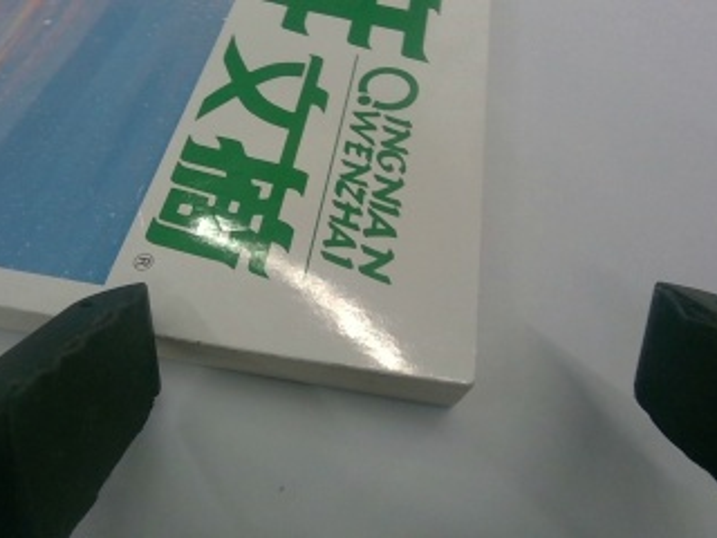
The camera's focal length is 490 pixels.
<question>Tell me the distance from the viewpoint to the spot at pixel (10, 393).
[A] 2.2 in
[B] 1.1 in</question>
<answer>A</answer>
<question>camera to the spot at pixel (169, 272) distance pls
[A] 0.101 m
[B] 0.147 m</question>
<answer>A</answer>
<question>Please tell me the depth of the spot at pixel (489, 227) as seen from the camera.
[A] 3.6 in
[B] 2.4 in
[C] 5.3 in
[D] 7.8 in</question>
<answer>C</answer>
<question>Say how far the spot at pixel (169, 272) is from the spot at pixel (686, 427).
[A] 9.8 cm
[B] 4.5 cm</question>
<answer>A</answer>
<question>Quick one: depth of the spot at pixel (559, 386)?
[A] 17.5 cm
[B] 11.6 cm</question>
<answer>B</answer>
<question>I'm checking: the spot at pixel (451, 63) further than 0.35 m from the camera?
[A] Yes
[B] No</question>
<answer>B</answer>
